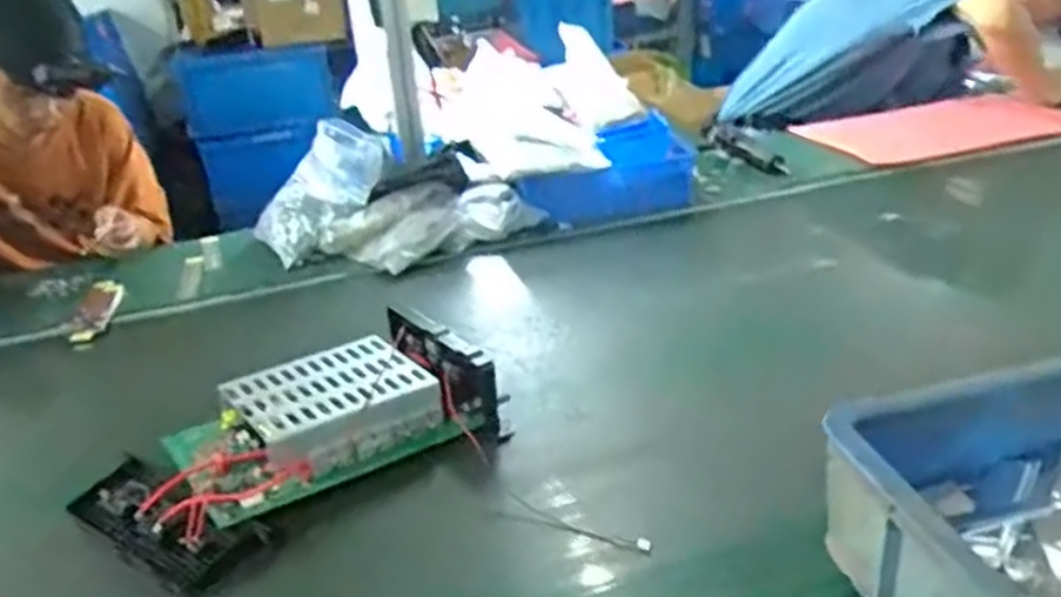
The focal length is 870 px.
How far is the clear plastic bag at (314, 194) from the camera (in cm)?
136.6
